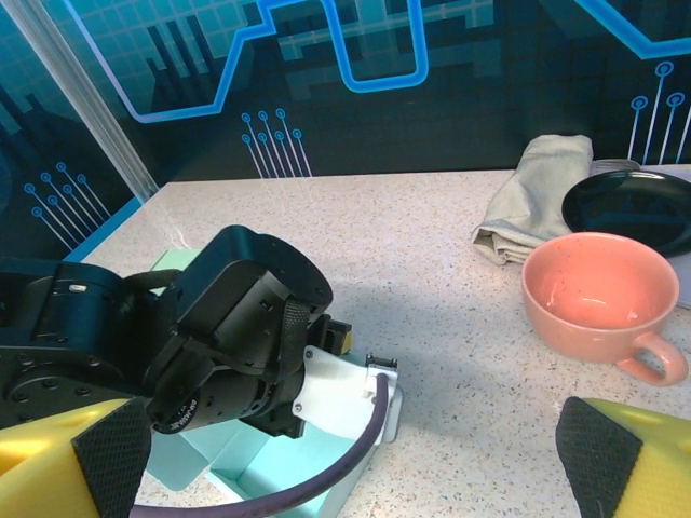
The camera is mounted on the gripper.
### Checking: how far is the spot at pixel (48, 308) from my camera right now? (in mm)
Around 199mm.

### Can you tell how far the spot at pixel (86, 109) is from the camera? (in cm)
83.0cm or so.

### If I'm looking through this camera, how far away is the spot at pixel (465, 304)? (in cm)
Close to 46.8cm.

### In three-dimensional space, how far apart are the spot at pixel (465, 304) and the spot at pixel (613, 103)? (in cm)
Estimated: 33.4cm.

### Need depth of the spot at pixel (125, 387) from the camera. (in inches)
Depth: 8.0in.

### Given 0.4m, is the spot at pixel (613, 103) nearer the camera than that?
no

